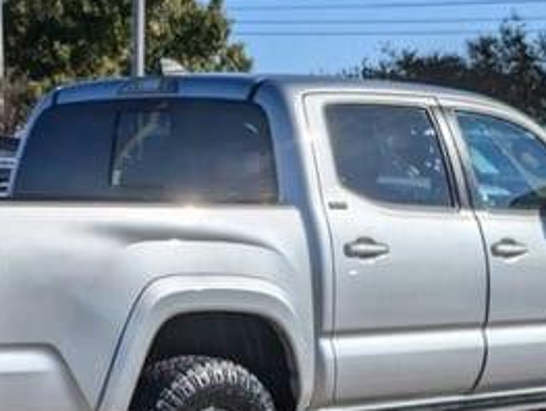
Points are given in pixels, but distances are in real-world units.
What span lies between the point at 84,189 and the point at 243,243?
4.63 feet

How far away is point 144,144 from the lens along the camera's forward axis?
286 inches

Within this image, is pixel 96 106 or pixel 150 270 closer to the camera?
pixel 150 270

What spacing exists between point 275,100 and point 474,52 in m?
49.3

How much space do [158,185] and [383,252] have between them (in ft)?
3.51

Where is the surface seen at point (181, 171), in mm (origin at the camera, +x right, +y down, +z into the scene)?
(-402, -151, 7081)

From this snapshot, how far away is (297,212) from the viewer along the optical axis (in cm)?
657

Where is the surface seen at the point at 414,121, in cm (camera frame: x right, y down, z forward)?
(64, -38, 735)

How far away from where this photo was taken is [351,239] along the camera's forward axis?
6692mm

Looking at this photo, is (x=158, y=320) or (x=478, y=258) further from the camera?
(x=478, y=258)

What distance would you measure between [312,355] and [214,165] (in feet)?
3.28

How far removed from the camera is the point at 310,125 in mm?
6805

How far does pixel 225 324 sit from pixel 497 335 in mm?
1508

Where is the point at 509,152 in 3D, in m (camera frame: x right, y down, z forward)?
(1.14, -0.25, 7.82)

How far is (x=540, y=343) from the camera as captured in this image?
7537 millimetres

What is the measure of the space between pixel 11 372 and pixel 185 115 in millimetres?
1975

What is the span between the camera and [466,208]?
7313 millimetres

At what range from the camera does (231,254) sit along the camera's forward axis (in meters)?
6.22

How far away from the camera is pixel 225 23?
42.2 meters

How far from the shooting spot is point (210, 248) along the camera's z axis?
6164 millimetres
